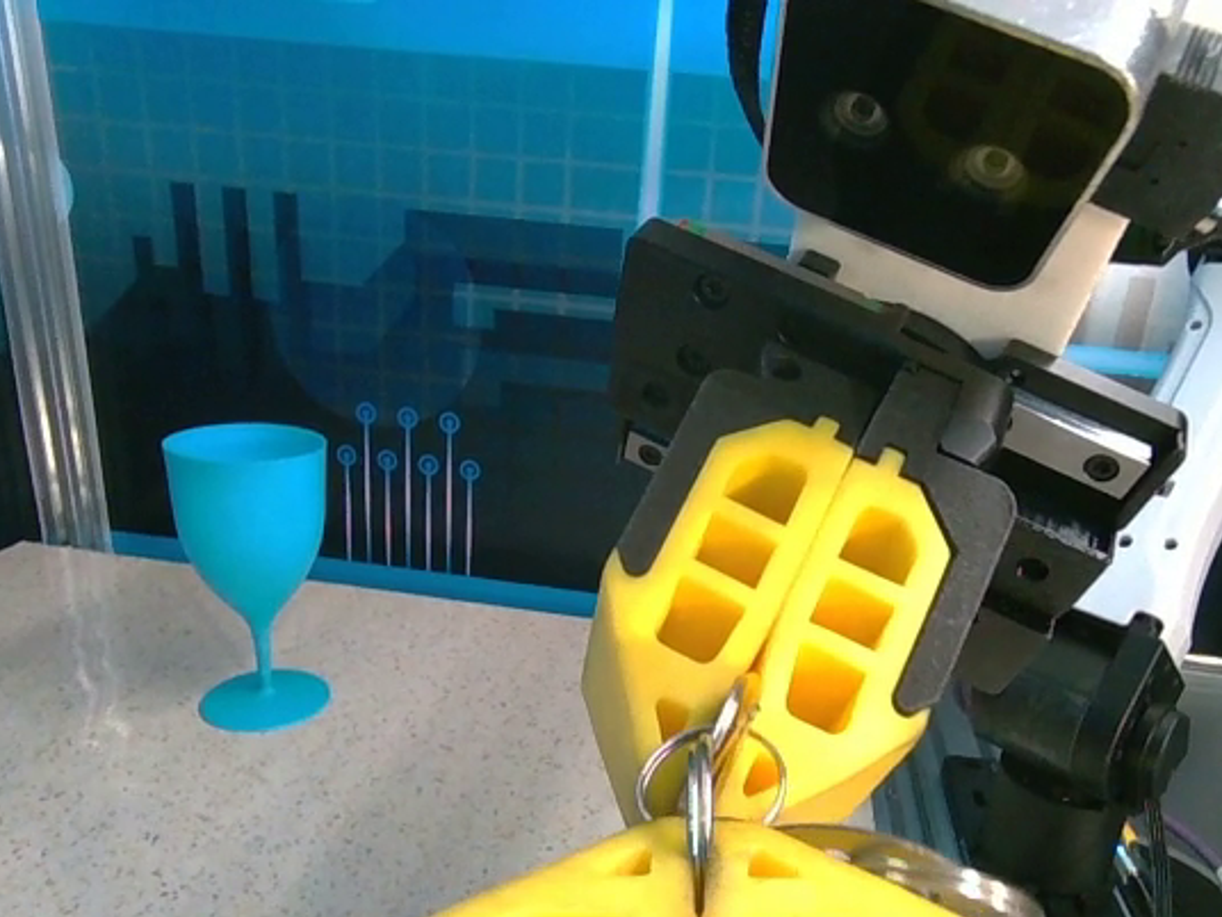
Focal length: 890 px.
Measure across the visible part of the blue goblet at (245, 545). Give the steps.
Actual size ≈ 18.1 cm
Endpoints: (243, 424), (249, 730)
Size in the image = √((249 - 243)² + (730 - 424)²) = 306 px
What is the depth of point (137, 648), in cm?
59.7
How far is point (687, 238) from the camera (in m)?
0.153
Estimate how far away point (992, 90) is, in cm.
10.4
